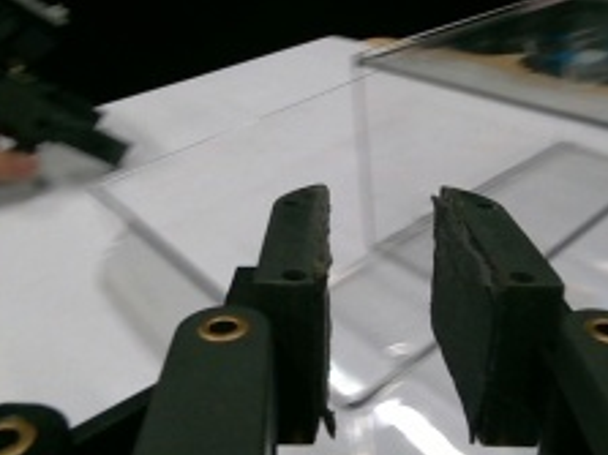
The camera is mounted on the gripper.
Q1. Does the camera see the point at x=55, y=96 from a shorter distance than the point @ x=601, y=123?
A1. No.

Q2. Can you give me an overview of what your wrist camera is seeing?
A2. My two dark gripper fingers are in the foreground, above a white surface. Beyond them is a clear, see-through object with straight edges, and there is a blurry dark device at the left. The background at the top is black.

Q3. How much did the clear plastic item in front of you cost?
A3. I can't tell its price from the photo.

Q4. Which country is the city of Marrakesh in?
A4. Morocco.

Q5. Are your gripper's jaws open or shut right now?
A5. They're open.

